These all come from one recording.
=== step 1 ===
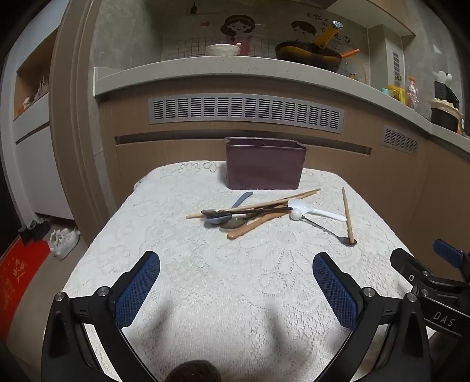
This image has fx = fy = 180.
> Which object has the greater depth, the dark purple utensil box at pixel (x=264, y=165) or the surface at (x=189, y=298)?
dark purple utensil box at pixel (x=264, y=165)
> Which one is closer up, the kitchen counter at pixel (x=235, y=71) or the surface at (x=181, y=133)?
kitchen counter at pixel (x=235, y=71)
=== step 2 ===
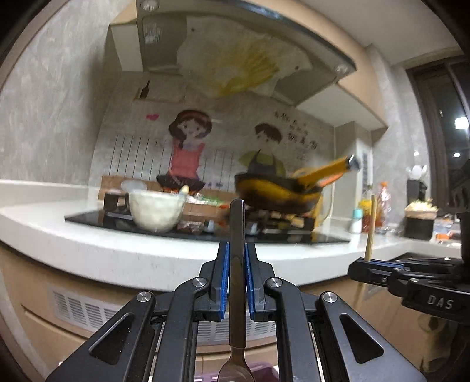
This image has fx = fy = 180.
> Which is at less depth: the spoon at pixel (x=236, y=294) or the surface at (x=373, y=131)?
spoon at pixel (x=236, y=294)
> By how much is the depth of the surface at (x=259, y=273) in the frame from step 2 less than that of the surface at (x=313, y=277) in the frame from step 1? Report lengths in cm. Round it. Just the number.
12
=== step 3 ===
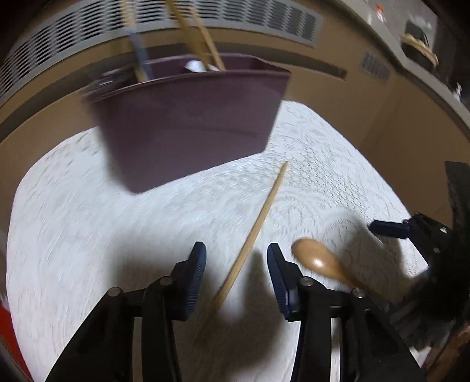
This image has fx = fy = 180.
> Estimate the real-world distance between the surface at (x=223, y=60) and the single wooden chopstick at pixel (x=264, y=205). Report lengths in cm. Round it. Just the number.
17
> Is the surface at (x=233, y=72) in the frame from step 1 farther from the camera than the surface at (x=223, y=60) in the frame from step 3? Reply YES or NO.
YES
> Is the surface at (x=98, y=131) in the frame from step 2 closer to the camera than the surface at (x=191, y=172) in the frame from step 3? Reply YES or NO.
NO
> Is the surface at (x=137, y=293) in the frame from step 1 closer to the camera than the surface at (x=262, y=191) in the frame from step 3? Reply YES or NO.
YES
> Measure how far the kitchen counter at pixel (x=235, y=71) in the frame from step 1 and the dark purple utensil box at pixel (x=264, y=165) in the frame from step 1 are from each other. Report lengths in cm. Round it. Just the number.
26
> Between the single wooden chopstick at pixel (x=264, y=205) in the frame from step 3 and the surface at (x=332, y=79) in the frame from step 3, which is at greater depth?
surface at (x=332, y=79) in the frame from step 3
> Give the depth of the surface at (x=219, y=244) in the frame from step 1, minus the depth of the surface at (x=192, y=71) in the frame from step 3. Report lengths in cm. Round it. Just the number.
12
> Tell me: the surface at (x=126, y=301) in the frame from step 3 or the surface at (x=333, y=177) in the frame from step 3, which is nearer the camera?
surface at (x=126, y=301) in the frame from step 3
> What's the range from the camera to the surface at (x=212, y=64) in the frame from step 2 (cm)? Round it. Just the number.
58
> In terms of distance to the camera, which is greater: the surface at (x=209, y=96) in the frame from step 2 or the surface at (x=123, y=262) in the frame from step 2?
surface at (x=209, y=96) in the frame from step 2
